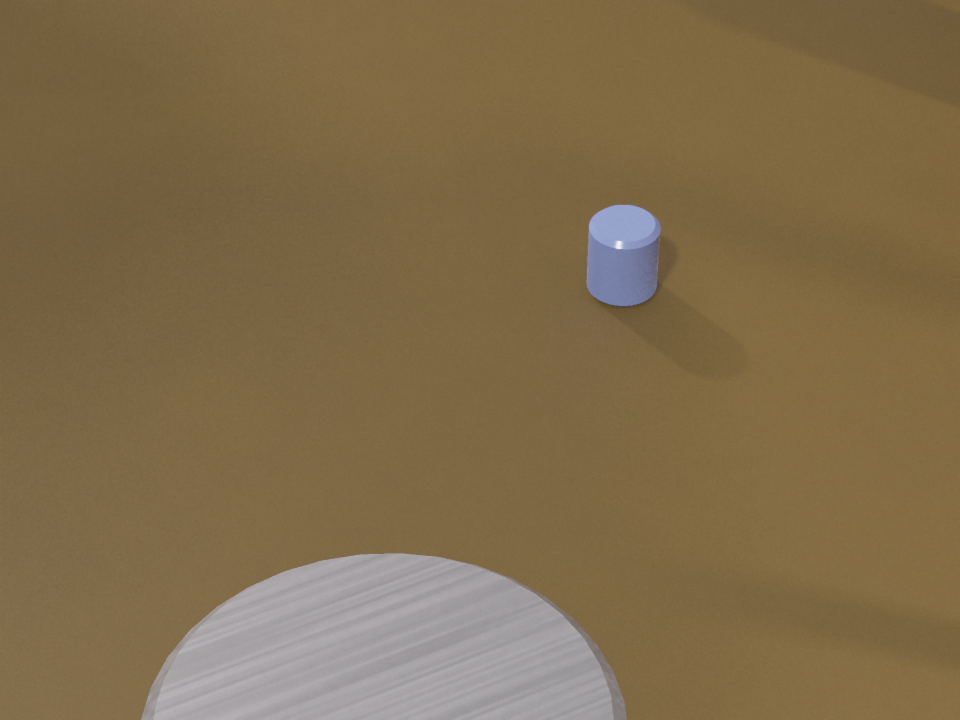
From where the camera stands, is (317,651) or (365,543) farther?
(365,543)

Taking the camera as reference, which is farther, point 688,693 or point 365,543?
point 365,543

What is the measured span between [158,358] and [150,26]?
15.4 centimetres

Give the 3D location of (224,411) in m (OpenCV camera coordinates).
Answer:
(-0.063, 0.013, 0.586)

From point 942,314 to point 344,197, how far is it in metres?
0.164

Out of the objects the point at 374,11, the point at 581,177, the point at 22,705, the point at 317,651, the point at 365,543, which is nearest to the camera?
the point at 317,651

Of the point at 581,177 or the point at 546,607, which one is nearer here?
the point at 546,607

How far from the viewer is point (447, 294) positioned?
0.621m

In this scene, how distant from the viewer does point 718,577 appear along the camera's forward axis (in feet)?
1.785

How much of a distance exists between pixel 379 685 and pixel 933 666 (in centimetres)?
22.8

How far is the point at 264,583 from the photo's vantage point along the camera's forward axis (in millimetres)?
341

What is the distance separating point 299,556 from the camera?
1.800ft

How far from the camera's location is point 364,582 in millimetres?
342

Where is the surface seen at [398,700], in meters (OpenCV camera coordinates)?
(-0.011, 0.046, 0.325)

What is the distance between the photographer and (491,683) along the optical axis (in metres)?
0.327

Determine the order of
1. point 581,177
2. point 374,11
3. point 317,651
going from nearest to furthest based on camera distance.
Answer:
1. point 317,651
2. point 581,177
3. point 374,11

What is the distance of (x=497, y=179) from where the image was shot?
2.165 ft

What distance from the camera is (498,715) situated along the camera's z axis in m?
0.323

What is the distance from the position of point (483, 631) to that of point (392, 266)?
0.995 feet

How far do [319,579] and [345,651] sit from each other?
0.048 ft

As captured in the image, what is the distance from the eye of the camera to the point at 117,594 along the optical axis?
0.539 m

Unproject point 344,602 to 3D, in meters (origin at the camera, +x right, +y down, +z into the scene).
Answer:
(-0.019, 0.034, 0.338)

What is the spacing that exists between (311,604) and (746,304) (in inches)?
11.80
